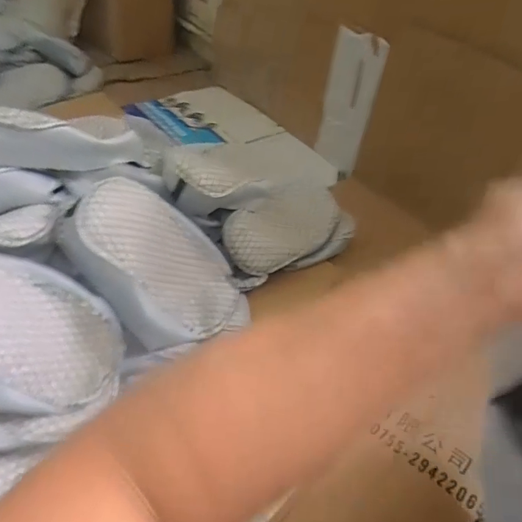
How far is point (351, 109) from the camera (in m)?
1.23
